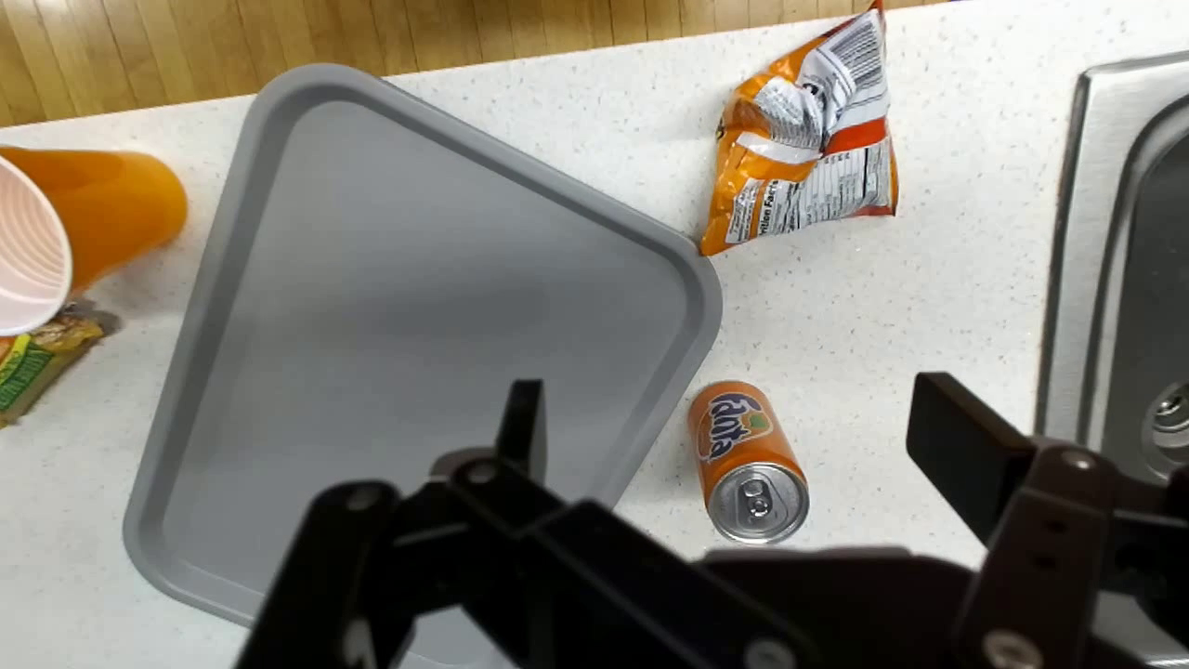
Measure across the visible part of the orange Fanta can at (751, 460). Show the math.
Actual size ≈ 5.2 cm
Edges: (699, 471), (793, 453)
Size in the image = √((793 - 699)² + (471 - 453)²) = 96 px
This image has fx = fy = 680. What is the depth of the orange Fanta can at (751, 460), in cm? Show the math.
Depth = focal length × actual size / size in the image = 680 × 5.2 / 96 = 36.8 cm
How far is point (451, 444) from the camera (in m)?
0.472
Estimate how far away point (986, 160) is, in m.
0.401
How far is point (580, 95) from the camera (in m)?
0.393
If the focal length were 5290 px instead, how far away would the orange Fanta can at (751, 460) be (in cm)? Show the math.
Depth = focal length × actual size / size in the image = 5290 × 5.2 / 96 = 286.5 cm
